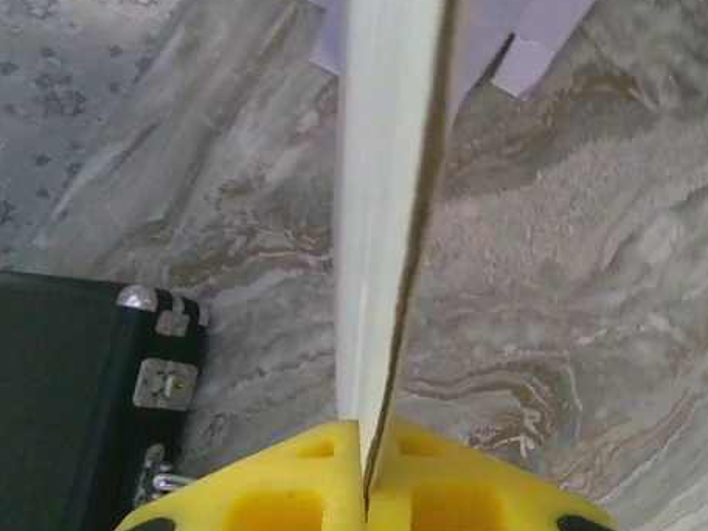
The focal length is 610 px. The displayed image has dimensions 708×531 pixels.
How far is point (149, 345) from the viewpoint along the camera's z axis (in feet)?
1.13

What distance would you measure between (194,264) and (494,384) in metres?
0.22

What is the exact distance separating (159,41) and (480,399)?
42.4 centimetres

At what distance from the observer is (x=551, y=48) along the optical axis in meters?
0.32

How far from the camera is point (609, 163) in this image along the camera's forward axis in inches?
11.32

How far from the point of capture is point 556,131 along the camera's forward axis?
1.002ft

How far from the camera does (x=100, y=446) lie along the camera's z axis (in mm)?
325

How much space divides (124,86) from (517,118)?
1.241ft

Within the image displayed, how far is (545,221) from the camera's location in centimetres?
29.7

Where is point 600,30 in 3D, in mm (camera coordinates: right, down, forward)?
(128, -122, 307)

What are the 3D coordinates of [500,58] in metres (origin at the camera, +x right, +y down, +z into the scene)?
(0.081, -0.115, 0.331)

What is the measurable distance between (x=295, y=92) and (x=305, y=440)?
35.7 cm

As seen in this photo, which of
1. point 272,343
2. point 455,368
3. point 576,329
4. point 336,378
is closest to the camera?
point 576,329

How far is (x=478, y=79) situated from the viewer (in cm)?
33.5

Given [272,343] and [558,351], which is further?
[272,343]

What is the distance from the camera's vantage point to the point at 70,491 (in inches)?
12.71

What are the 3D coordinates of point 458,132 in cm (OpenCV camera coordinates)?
(5.8, -7.4, 33.5)

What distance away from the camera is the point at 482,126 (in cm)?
32.8

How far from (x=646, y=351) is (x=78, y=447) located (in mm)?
285

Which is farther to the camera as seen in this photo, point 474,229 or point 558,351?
point 474,229

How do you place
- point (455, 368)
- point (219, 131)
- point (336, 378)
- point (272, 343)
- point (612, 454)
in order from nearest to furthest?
point (612, 454) → point (455, 368) → point (336, 378) → point (272, 343) → point (219, 131)

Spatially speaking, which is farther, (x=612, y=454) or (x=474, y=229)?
(x=474, y=229)
